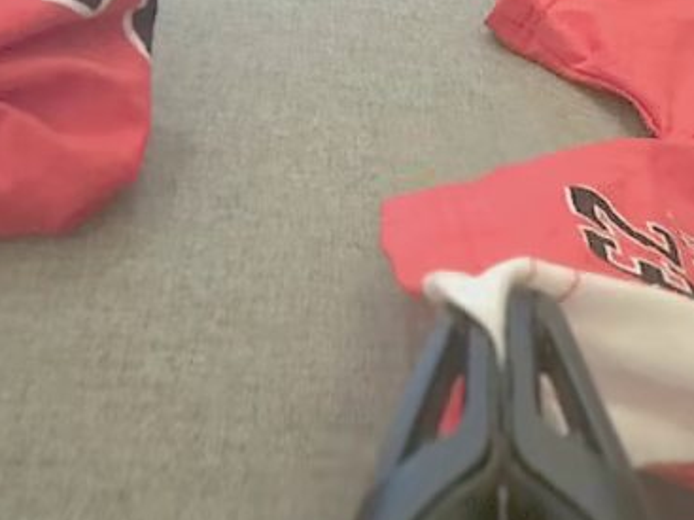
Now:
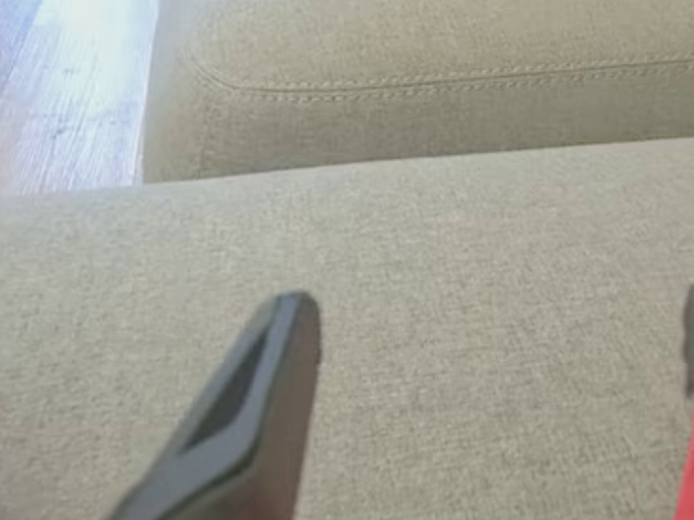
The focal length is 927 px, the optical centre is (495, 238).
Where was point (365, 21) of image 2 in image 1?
out of view
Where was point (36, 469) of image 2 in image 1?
out of view
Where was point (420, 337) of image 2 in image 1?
out of view
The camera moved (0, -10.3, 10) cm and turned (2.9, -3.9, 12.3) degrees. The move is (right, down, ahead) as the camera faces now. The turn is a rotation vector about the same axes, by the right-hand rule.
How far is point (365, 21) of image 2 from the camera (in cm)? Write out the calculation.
In image 1: out of view, so can't triangulate
Estimated depth ~ 53.9 cm
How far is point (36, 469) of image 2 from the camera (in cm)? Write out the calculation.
In image 1: out of view, so can't triangulate
Estimated depth ~ 22.7 cm
